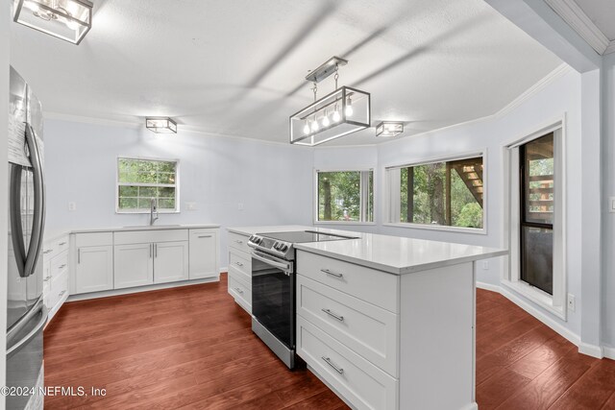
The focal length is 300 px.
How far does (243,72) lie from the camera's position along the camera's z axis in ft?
8.40

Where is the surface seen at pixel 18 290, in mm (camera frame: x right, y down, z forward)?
(-1146, 339, 1180)

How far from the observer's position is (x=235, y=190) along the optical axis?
199 inches

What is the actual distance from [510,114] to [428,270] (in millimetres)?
2975

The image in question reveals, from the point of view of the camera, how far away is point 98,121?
402 cm

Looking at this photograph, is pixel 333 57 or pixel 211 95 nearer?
pixel 333 57

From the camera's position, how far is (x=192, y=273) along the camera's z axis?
162 inches

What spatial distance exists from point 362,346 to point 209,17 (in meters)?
2.08

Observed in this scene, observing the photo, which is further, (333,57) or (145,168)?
(145,168)

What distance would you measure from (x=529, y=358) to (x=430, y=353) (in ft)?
4.53

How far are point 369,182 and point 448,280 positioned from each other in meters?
4.24

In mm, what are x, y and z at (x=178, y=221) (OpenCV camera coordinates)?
(-1989, 251, 4574)

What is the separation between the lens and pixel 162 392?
5.93 feet

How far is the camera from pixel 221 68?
2502mm

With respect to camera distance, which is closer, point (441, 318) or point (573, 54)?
point (441, 318)

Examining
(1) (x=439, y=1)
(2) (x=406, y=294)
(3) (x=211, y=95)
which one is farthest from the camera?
(3) (x=211, y=95)

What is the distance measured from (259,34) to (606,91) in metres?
2.55

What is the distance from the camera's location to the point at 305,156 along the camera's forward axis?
18.6 ft

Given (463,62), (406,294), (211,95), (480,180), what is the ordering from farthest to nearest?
(480,180)
(211,95)
(463,62)
(406,294)

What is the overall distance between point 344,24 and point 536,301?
308cm

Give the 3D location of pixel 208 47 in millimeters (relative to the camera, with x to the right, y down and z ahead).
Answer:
(-726, -1150, 2170)

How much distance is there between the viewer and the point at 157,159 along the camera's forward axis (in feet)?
14.6

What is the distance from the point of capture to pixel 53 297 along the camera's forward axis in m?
2.82
